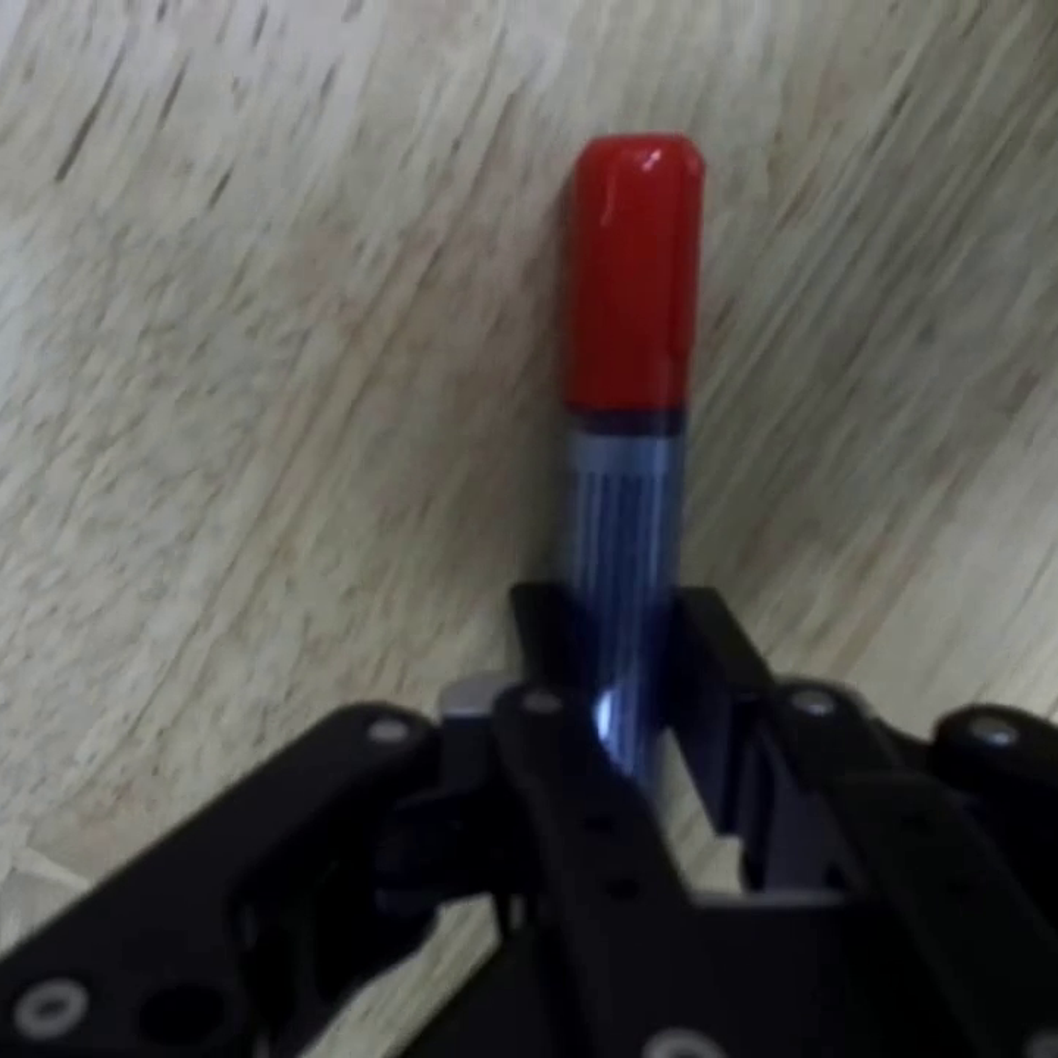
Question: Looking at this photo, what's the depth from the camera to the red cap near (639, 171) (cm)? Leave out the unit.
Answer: 14.4

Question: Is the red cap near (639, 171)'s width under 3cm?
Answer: yes

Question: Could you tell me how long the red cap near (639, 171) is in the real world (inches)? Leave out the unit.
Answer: 1.4

